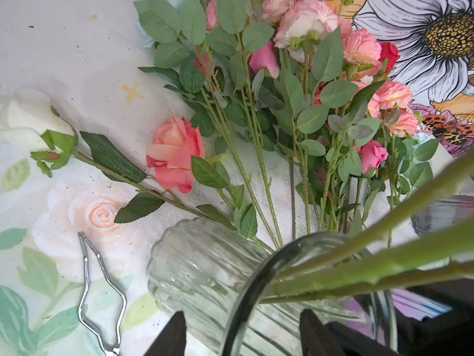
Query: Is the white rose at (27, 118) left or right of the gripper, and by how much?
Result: 17.1 cm to the left, roughly.
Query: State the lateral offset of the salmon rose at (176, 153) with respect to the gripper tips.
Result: For the salmon rose at (176, 153): 6.8 cm to the left.
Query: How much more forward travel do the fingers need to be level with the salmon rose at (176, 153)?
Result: 15.8 cm ahead.
